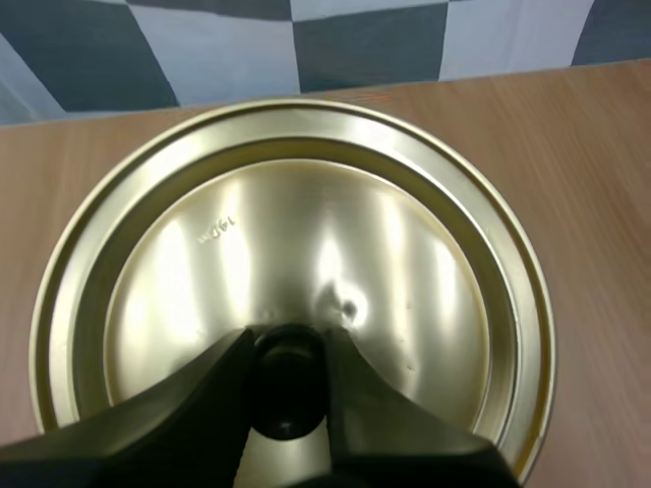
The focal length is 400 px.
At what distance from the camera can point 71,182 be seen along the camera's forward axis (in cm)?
40.3

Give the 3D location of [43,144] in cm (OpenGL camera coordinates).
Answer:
(-31.4, 10.7, -42.5)

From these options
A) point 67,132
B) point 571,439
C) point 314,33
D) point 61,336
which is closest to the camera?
point 61,336

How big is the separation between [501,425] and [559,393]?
0.667ft

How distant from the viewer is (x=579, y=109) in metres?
0.429

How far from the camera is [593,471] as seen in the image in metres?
0.275

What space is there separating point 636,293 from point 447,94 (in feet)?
0.890

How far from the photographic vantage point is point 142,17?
38.2 centimetres

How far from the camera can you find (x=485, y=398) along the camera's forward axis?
5.71 inches

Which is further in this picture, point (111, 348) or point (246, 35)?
point (246, 35)

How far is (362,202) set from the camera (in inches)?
6.07

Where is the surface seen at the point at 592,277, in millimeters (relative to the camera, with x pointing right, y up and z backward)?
(226, -30, -341)

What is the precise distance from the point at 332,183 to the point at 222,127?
46 mm

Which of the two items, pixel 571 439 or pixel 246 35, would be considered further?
pixel 246 35

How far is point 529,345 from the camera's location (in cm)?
14.1

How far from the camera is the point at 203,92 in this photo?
46.3 centimetres

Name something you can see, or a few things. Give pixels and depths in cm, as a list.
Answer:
- lid (306, 245): 15.2 cm

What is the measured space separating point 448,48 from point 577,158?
0.581 feet
